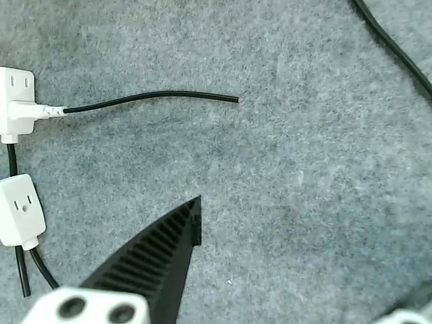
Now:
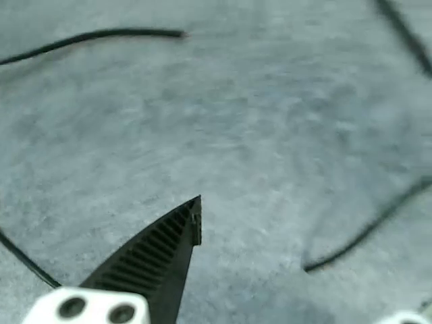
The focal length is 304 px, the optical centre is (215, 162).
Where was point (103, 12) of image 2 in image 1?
[168, 75]
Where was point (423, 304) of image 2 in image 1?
out of view
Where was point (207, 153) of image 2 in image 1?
[248, 209]
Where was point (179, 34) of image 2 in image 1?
[234, 100]
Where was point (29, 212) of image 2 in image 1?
[73, 245]
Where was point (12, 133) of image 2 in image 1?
[71, 171]
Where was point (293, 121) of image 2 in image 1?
[335, 187]
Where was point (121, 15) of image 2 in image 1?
[184, 80]
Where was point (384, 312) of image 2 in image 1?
out of view
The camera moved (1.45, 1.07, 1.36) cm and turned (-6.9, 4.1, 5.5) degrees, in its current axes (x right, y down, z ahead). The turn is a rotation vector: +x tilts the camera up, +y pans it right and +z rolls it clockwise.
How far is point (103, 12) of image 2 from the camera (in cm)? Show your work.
Match in image 1: (168, 75)
Lens distortion: small
Corrected for the turn = (168, 75) rotated by (6.9, -4.1, -5.5) degrees = (132, 39)
Parallax in x = 132 - 103 = 29 px
Pixels from centre = 132 - 215 = -83 px
Depth = (focal length * move right - pixels from centre * move ahead) / parallax = (304 * 1.45 - (-83) * 1.36) / 29 = (440.8 - (-112.88)) / 29 = 553.68 / 29 = 19.1 cm
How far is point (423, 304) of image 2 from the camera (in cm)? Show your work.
Match in image 1: out of view, so can't triangulate
Estimated depth ≈ 20.2 cm
